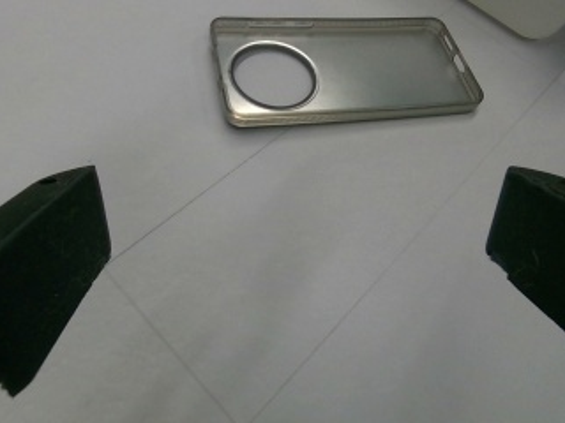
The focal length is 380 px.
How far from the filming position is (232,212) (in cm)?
19.4

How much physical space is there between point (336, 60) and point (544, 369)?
207 millimetres

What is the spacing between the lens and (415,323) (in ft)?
0.599

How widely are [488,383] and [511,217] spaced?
12.7 cm

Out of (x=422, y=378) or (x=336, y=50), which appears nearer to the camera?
(x=422, y=378)

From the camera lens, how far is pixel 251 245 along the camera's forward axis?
18.7 cm

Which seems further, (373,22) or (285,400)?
(373,22)

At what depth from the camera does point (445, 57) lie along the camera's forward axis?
0.269 metres

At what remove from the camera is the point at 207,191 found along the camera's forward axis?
0.197 m

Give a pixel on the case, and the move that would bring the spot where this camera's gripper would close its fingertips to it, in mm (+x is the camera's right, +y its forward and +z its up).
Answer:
(346, 73), offset (39, 140, 85)

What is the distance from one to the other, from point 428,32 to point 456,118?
0.078 metres

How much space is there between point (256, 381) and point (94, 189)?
0.113m

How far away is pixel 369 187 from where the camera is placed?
8.36 inches

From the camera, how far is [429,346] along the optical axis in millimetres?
179

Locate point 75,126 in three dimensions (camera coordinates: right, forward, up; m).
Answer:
(-0.111, 0.202, 0.046)

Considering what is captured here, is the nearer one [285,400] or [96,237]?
[96,237]

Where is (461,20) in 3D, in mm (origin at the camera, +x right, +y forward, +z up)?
(134, 289, 144)

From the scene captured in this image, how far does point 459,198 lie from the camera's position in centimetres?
21.8
